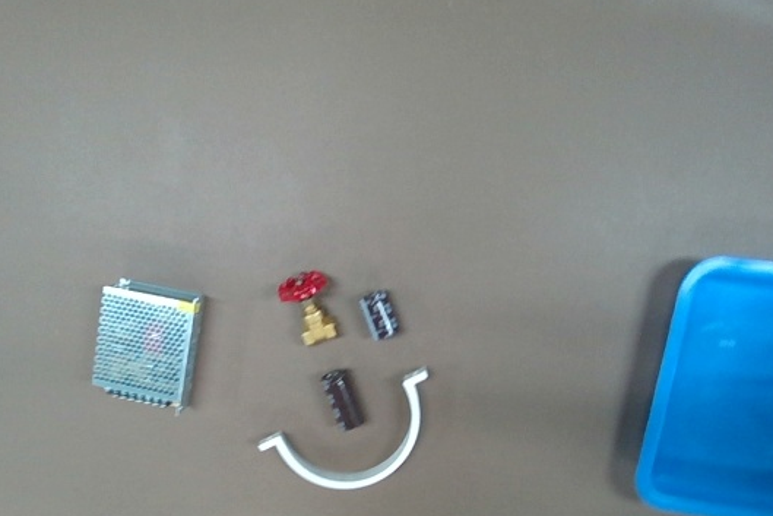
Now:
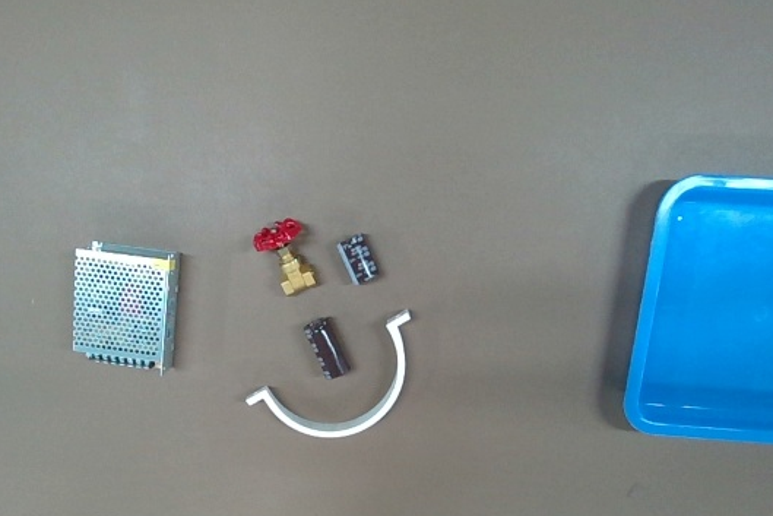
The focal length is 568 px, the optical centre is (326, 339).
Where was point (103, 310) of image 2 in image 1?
[125, 347]
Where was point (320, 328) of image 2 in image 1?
[338, 379]
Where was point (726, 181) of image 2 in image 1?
[749, 264]
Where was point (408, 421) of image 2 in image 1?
[418, 477]
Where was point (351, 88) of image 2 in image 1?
[384, 149]
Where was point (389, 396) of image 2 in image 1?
[401, 452]
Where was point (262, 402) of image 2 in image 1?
[274, 449]
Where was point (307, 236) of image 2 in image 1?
[331, 288]
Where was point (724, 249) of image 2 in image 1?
[743, 329]
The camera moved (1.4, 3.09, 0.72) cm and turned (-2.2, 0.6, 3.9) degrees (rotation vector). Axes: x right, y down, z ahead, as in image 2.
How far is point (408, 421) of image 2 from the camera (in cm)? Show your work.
Same point in image 1: (418, 477)
Lens distortion: small
Corrected for the turn = (418, 477) rotated by (2.2, -0.6, -3.9) degrees = (420, 448)
Disparity in y = 448 - 421 = 27 px
Pixels from centre = 448 - 339 = 109 px
Depth = (focal length * move down - pixels from centre * move ahead) / disparity = (568 * 3.09 - 109 * 0.72) / 27 = (1755.12 - 78.48) / 27 = 1676.64 / 27 = 62.1 cm
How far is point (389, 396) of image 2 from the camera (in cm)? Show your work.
Same point in image 1: (401, 452)
Lens distortion: small
Corrected for the turn = (401, 452) rotated by (2.2, -0.6, -3.9) degrees = (401, 424)
Disparity in y = 424 - 396 = 28 px
Pixels from centre = 424 - 339 = 85 px
Depth = (focal length * move down - pixels from centre * move ahead) / disparity = (568 * 3.09 - 85 * 0.72) / 28 = (1755.12 - 61.2) / 28 = 1693.92 / 28 = 60.5 cm
